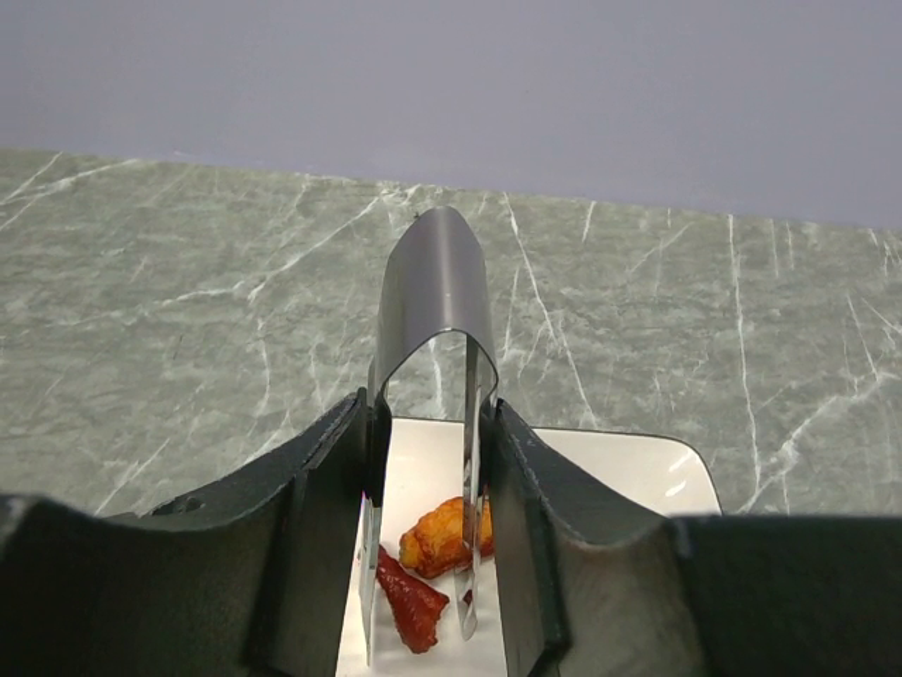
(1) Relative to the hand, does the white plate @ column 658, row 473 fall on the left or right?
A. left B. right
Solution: B
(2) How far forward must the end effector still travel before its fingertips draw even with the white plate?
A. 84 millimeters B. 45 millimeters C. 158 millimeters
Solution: A
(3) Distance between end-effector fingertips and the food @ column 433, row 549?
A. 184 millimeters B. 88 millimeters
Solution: A
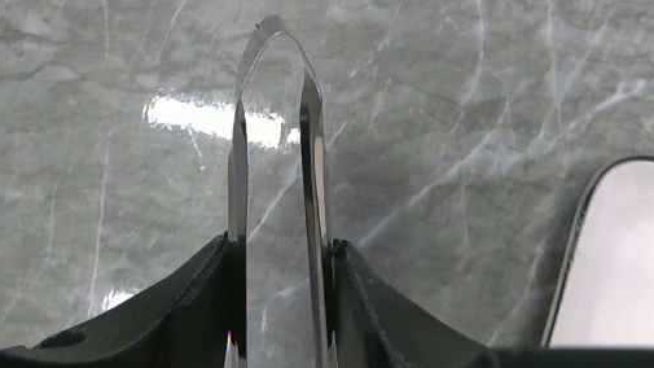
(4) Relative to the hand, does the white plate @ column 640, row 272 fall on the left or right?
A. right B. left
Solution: A
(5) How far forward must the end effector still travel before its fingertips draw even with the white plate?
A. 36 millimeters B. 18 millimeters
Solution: A
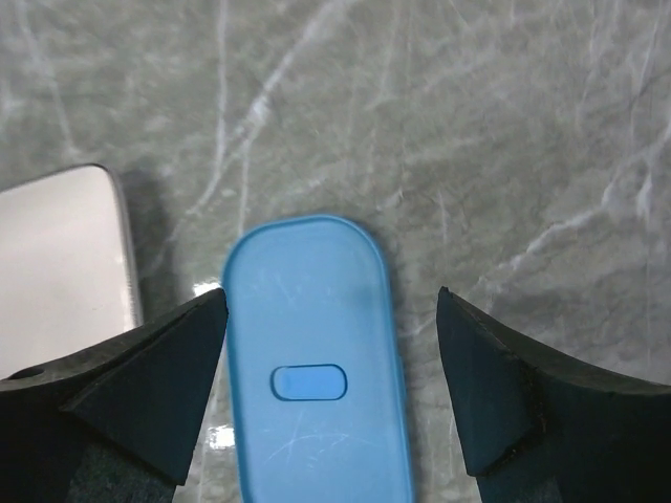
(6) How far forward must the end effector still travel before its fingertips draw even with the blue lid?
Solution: 6 millimeters.
